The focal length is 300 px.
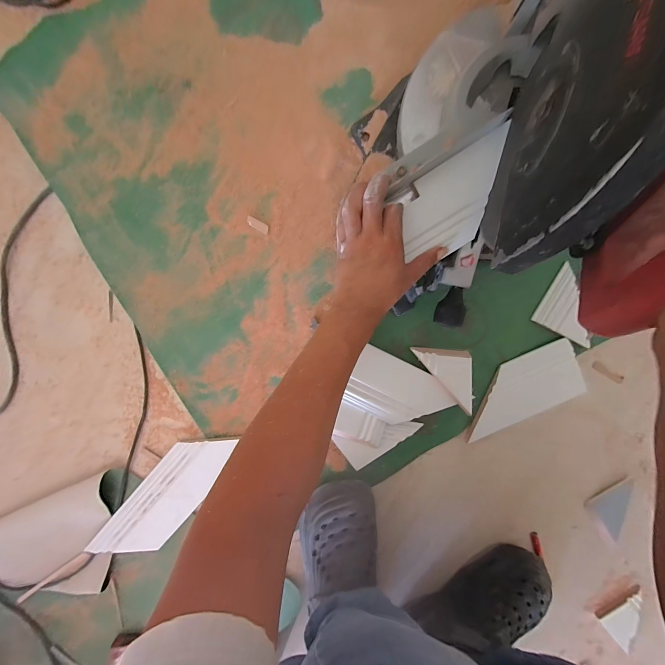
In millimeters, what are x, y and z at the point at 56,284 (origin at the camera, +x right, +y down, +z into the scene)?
(-445, -78, 481)

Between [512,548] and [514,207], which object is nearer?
[514,207]

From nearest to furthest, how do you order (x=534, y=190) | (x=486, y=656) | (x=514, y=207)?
(x=534, y=190) → (x=514, y=207) → (x=486, y=656)

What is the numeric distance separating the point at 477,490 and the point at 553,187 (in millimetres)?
485

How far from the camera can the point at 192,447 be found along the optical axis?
1.628 ft

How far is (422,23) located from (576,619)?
1.001 meters

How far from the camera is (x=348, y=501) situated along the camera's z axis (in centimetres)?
45.1

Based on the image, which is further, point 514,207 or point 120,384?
point 120,384

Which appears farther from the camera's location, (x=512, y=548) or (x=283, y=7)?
(x=512, y=548)

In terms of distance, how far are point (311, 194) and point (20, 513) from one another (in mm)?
732

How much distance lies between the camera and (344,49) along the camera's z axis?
427 mm

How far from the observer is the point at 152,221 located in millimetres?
458

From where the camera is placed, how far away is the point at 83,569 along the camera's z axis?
51.9 centimetres

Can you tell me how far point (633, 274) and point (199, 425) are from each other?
22.35 inches

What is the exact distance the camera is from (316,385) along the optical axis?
29.5 centimetres

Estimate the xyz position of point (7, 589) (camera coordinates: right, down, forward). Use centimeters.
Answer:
(-57.5, 45.5, 52.7)

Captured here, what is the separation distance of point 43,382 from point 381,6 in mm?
778

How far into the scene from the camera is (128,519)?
505mm

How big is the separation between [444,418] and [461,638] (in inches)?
12.26

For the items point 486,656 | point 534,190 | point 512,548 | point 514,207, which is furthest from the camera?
point 512,548

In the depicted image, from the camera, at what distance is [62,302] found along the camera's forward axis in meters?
0.484

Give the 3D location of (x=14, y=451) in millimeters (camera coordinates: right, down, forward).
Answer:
(-546, 204, 512)

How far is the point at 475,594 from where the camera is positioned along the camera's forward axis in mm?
473
